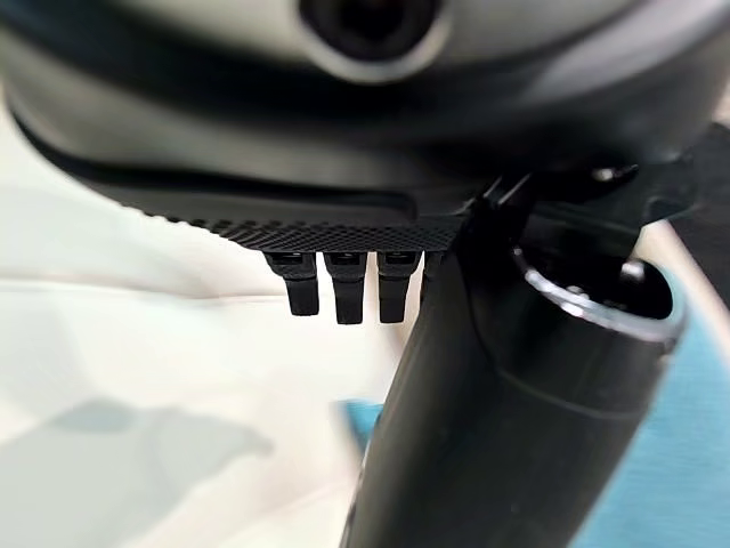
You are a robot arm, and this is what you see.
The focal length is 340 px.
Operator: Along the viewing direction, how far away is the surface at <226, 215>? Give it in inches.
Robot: The camera is 2.7 in from the surface at <226, 215>.
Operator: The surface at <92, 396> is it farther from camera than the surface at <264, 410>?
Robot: No.
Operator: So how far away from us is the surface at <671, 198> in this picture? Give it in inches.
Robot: It's about 2.4 in away.
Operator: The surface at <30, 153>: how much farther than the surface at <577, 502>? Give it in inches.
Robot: Roughly 6.2 in.
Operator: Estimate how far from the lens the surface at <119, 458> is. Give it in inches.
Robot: The camera is 8.1 in from the surface at <119, 458>.
